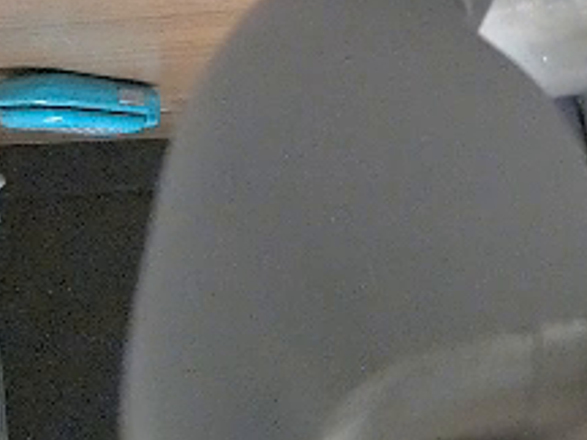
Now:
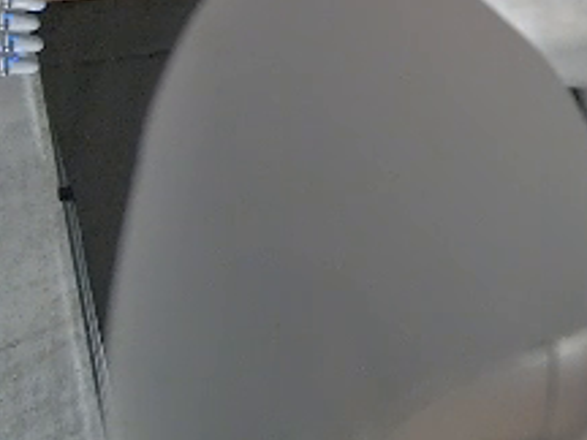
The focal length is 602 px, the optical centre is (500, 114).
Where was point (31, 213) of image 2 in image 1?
out of view
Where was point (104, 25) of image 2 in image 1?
[50, 164]
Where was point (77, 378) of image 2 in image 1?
out of view
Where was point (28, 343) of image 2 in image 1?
out of view
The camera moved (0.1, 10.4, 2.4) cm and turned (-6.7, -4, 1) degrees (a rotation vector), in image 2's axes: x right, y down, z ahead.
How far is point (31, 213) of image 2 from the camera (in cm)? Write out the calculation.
Match in image 1: out of view, so can't triangulate
Depth by eye ≈ 105.6 cm
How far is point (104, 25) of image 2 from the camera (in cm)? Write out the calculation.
Match in image 1: (50, 164)
Lens distortion: small, but non-square pixels can throw off triangulation
Depth by eye ≈ 100.7 cm
